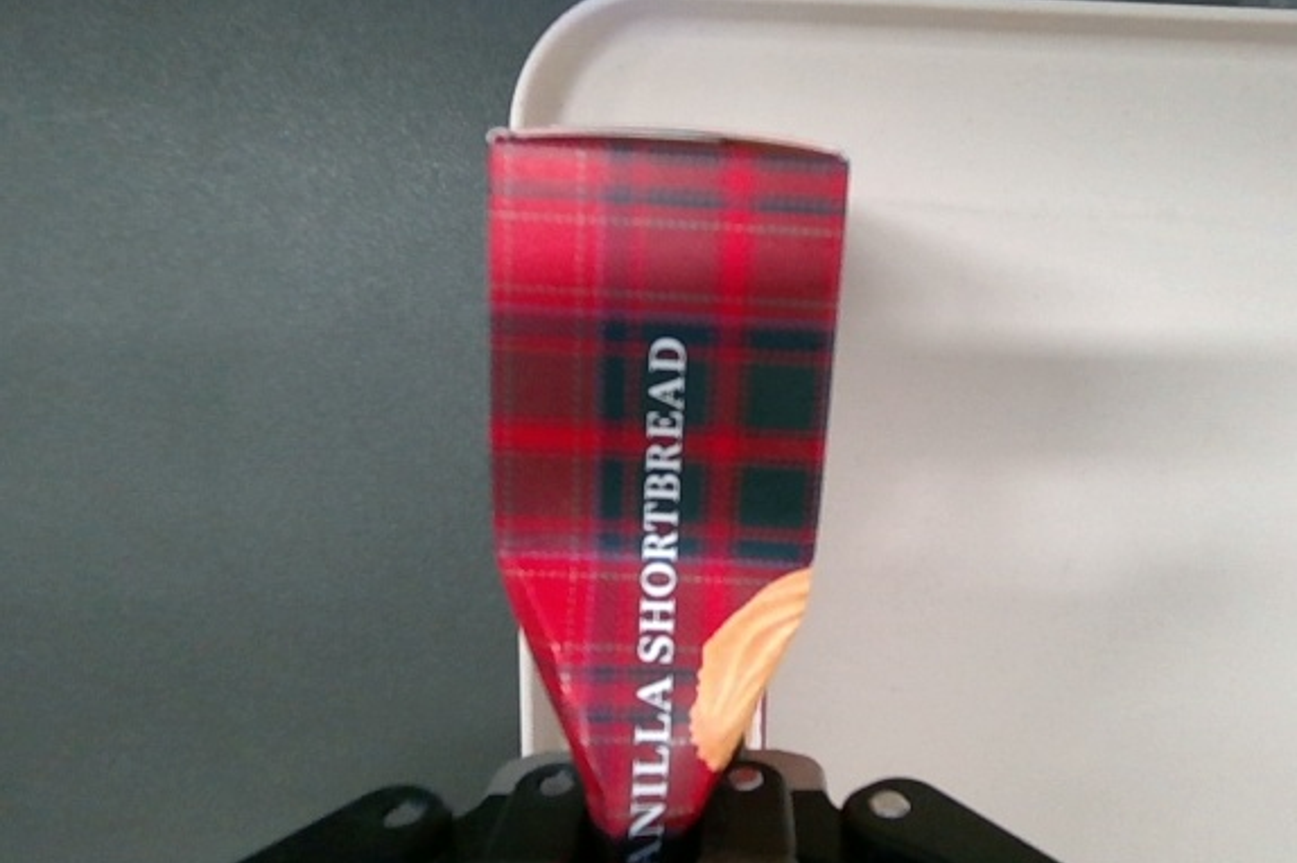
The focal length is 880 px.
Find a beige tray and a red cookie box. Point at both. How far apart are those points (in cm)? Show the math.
Beige tray: pixel (1128, 437), depth ~ 24.1 cm
Red cookie box: pixel (667, 437), depth ~ 10.9 cm
Gap across the image ~ 11.8 cm
Depth gap = 24.1 - 10.9 = 13.2 cm
Total distance = sqrt(gap across the image**2 + depth gap**2) = sqrt(11.8**2 + 13.2**2) = 17.7 cm
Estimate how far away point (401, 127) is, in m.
0.220
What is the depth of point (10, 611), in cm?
23.6
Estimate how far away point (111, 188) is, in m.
0.219
